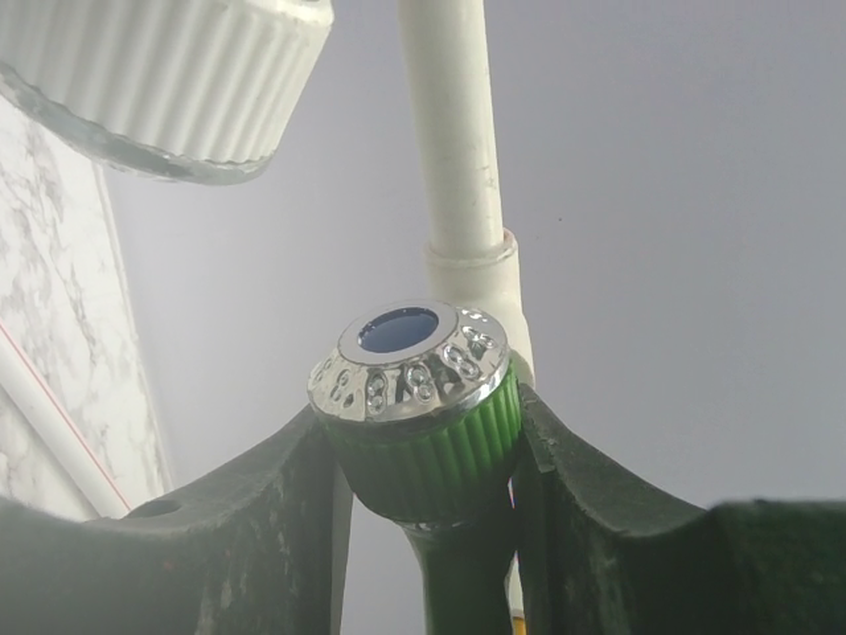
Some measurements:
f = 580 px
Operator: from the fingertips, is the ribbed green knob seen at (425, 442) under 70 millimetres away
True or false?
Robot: True.
